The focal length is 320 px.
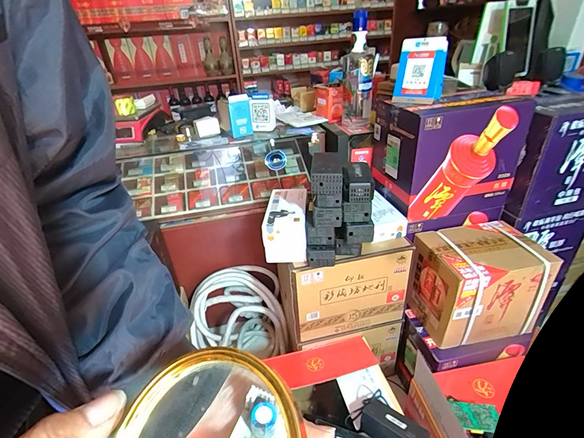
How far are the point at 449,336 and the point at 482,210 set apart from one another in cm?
41.4

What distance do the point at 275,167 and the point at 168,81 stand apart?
147.3 cm

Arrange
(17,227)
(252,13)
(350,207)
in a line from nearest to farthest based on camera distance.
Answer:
(17,227) < (350,207) < (252,13)

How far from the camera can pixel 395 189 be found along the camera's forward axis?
1.02m

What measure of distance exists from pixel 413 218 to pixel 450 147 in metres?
0.23

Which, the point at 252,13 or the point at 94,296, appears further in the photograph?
the point at 252,13

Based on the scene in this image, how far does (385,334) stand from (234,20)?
1.98 metres

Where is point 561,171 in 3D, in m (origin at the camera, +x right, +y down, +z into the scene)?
(0.804, -0.140, 0.947)

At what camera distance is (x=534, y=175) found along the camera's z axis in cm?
93.4

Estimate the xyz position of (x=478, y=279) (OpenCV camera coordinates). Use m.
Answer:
(0.489, 0.158, 0.832)

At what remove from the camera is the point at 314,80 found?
1.38 metres

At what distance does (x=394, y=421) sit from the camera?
2.554ft

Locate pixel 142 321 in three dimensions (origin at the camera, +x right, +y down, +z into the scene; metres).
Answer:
(-0.127, 0.087, 0.270)

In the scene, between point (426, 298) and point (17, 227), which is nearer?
point (17, 227)

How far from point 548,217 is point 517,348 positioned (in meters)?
0.43

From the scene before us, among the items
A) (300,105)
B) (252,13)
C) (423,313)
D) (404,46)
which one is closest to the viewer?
(404,46)

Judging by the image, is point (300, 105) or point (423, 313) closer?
point (423, 313)

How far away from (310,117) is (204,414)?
3.540 feet

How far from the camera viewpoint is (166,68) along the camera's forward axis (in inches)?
84.51

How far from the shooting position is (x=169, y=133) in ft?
4.11

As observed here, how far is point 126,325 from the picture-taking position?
256 millimetres

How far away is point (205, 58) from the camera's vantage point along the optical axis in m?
2.13

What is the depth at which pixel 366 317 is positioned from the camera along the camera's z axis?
1.05m
